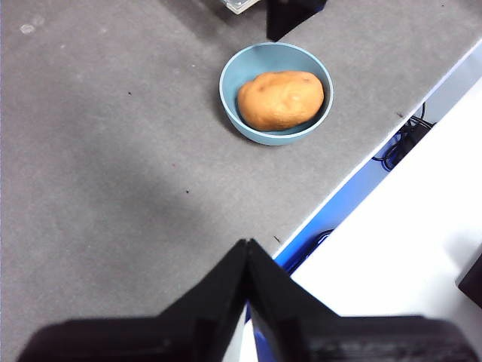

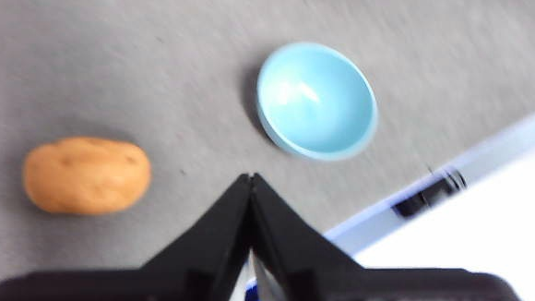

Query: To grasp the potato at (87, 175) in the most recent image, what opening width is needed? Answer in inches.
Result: Measured across, the potato at (87, 175) in the most recent image comes to 2.3 inches.
